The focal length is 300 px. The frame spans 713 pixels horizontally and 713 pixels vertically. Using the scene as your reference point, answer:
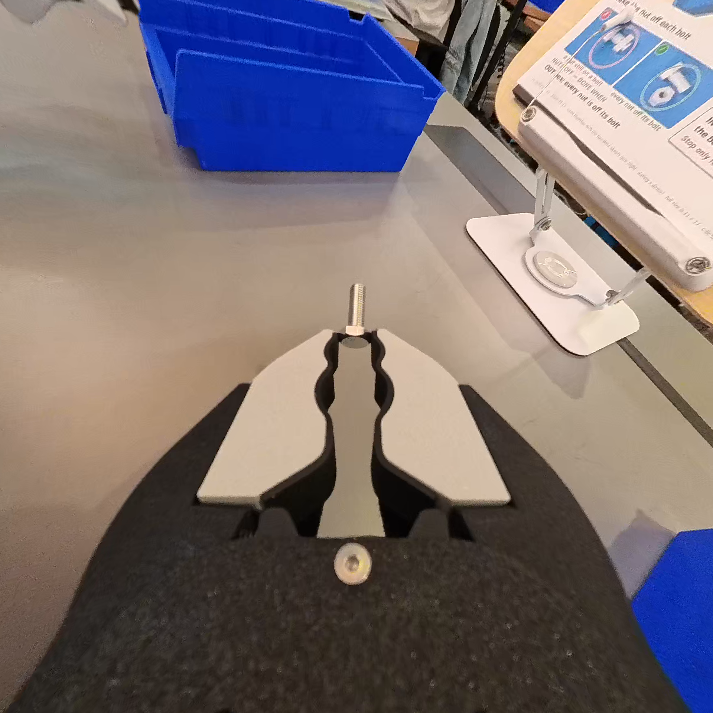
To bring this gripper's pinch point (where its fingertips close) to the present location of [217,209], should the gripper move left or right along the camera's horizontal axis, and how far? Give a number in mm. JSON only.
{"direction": "left", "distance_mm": 140}

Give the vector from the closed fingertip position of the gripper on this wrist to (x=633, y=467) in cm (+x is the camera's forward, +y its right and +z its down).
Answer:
(13.2, 25.5, 11.2)

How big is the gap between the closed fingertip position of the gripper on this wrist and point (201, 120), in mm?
289

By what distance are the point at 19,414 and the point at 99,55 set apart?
0.482 m

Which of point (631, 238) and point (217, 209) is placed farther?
point (217, 209)

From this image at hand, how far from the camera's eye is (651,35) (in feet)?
0.781

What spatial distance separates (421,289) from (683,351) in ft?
1.211

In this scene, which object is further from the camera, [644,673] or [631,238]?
[631,238]

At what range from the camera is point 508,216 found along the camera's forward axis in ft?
1.455

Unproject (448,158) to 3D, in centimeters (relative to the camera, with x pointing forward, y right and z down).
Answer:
(49.6, 15.3, -32.8)

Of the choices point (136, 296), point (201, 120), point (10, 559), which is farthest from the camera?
point (201, 120)

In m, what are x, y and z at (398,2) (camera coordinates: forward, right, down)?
(0.961, 0.134, -1.137)

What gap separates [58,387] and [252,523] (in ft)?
0.686

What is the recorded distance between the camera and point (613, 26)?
0.807 feet

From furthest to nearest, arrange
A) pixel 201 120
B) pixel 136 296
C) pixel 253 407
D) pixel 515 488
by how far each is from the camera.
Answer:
1. pixel 201 120
2. pixel 136 296
3. pixel 253 407
4. pixel 515 488

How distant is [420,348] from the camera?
28.1 centimetres

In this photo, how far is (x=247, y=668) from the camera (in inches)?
1.54

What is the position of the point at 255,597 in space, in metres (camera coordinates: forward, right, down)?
(0.045, -0.015, 0.036)

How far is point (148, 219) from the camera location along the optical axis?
27.2 cm

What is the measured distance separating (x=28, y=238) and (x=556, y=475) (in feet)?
1.188

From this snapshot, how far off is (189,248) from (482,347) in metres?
0.294

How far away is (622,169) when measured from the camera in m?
0.245

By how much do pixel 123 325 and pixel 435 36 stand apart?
1.429 meters

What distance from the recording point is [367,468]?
214 millimetres

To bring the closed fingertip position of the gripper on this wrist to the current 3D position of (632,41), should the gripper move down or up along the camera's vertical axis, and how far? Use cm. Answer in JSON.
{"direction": "up", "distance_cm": 24.8}

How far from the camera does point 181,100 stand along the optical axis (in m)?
0.259
